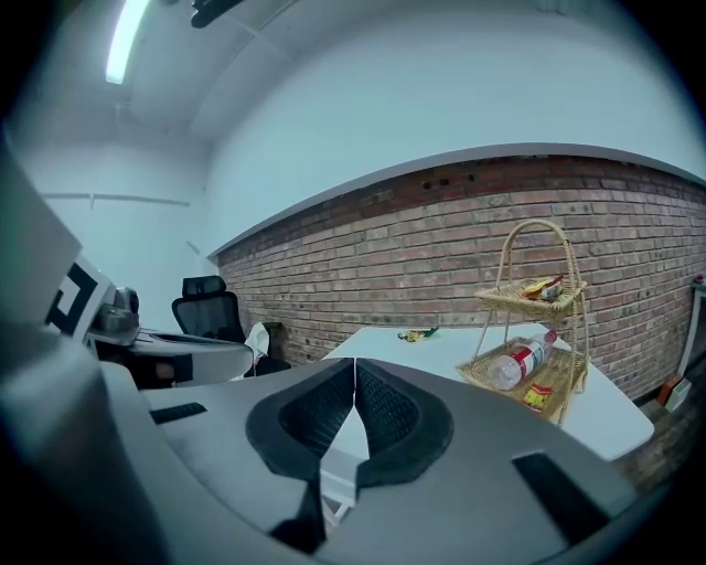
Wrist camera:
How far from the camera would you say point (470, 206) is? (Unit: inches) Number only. 21.8
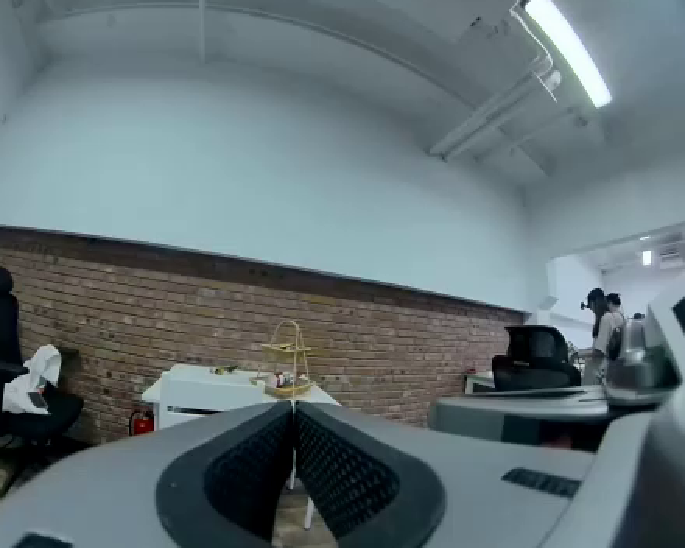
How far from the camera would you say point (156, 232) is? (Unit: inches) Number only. 40.9
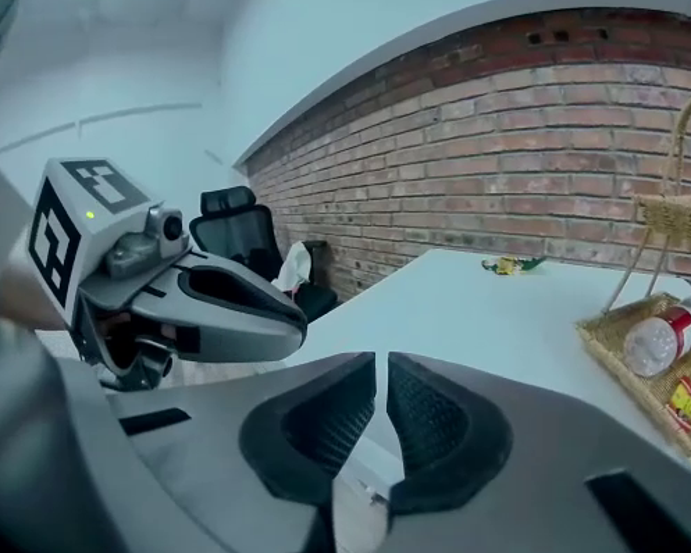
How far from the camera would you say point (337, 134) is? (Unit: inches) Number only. 32.6
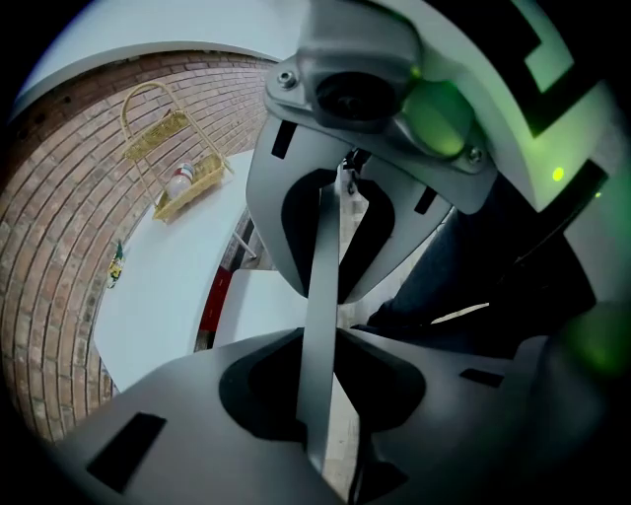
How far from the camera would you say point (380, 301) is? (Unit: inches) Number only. 33.2
